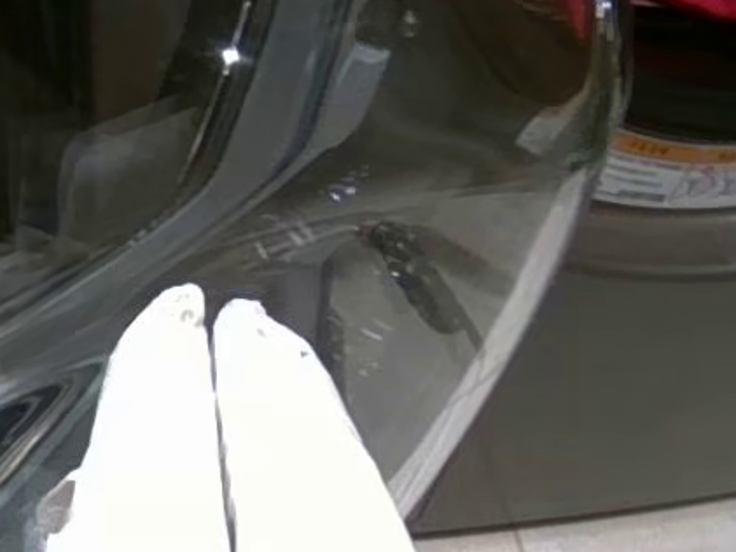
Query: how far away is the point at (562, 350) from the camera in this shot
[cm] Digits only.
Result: 66.4
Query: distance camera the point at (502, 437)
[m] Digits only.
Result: 0.719
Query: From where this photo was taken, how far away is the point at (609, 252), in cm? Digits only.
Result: 61.6
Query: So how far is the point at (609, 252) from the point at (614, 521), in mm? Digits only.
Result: 322
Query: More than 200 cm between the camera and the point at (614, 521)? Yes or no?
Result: No.
